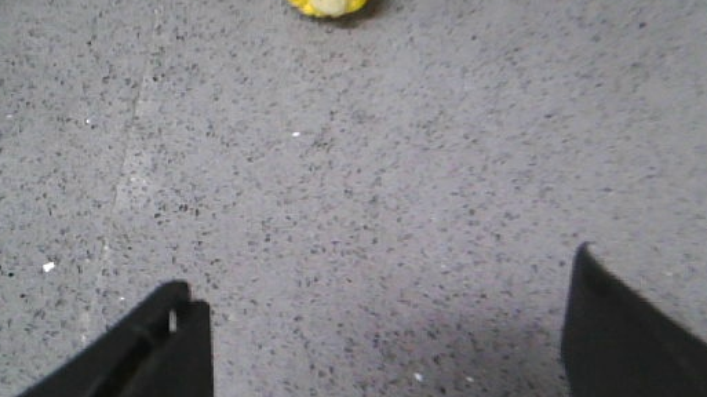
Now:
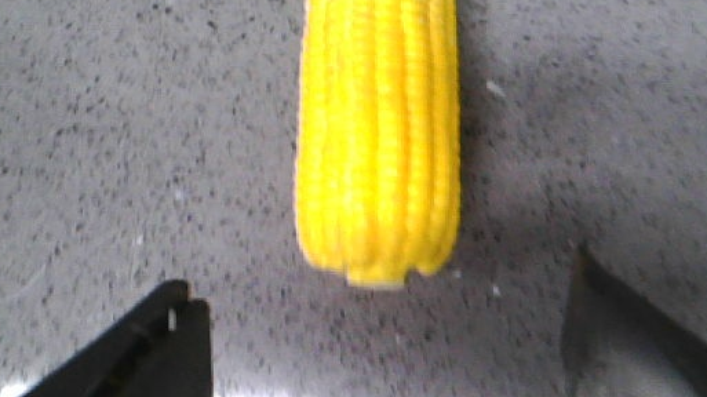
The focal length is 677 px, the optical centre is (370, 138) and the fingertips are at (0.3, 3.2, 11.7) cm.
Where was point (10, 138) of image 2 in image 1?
out of view
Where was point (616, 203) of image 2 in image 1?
out of view
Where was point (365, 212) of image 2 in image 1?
out of view
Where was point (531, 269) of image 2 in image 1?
[435, 26]
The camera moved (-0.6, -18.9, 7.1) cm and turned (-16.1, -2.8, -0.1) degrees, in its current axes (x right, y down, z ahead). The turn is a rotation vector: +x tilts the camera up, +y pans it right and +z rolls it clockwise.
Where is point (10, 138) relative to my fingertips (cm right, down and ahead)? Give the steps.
Same point in image 1: out of view, so can't triangulate
Depth ≈ 24.4 cm
Right of the camera ≈ -12.8 cm
Down from the camera ≈ 0.0 cm
Offset = (right, down, depth) - fingertips = (-12.8, 0.0, 24.4) - (0.3, 3.2, 11.7) = (-13.1, -3.2, 12.7) cm
Would the fingertips close on that exact spot? no
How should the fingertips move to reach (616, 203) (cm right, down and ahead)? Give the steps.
Same point in image 1: out of view, so can't triangulate
Depth ≈ 23.5 cm
Right of the camera = (x - centre x) * depth / focal length = (616 - 370) * 23.5 / 677 = 8.5 cm
Down from the camera = (y - centre y) * depth / focal length = (203 - 138) * 23.5 / 677 = 2.3 cm
Offset = (right, down, depth) - fingertips = (8.5, 2.3, 23.5) - (0.3, 3.2, 11.7) = (8.2, -0.9, 11.8) cm
Would the fingertips close on that exact spot? no
